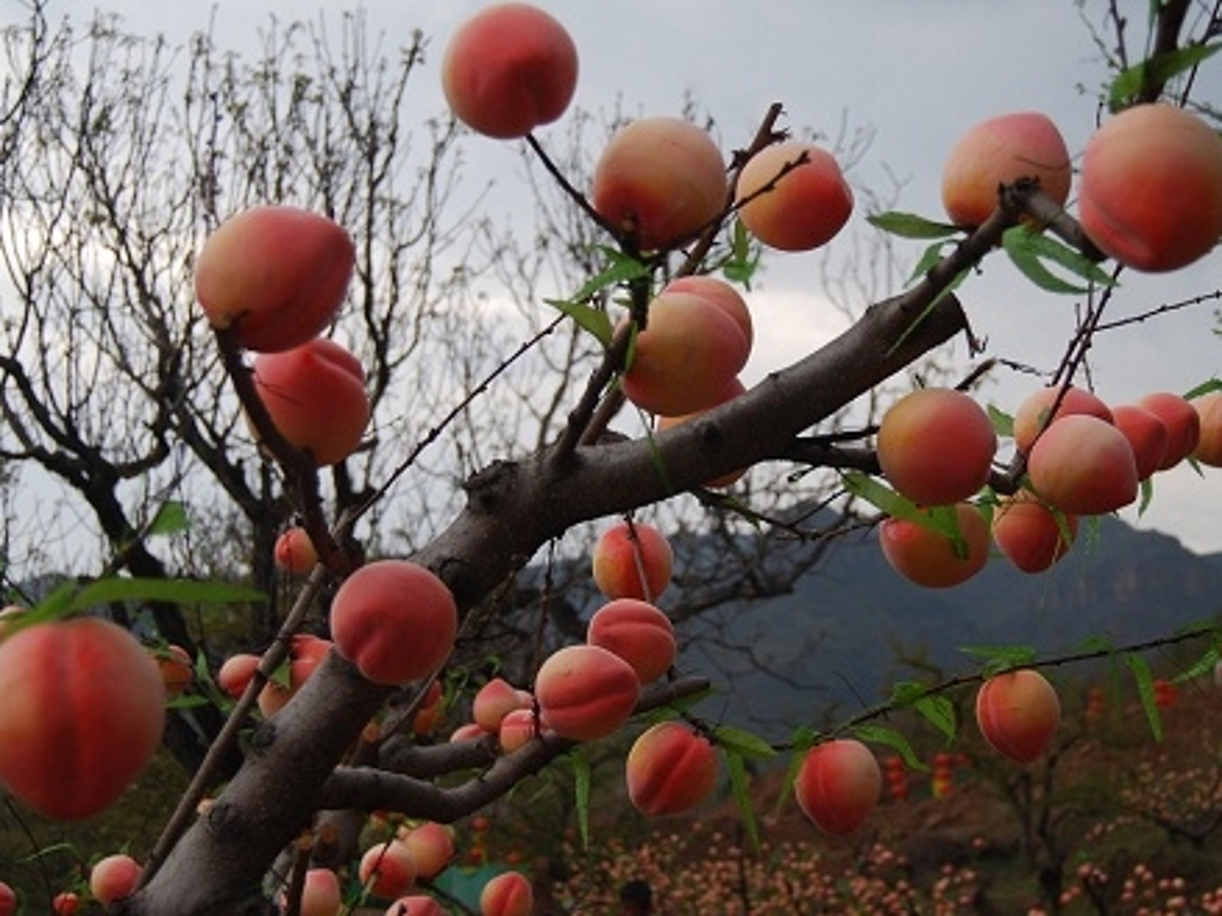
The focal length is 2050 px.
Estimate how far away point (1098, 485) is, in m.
1.015
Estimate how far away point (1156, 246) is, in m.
0.820
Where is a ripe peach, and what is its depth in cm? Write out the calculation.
Pixel: (70, 714)
Opposite edges: (34, 808), (104, 622)
Size in pixels = √((104 - 34)² + (808 - 622)²) = 199 px
Real size ≈ 7.5 cm
Depth = focal length · real size / size in pixels = 2050 · 7.5 / 199 = 77.3 cm
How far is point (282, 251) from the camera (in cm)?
85.4
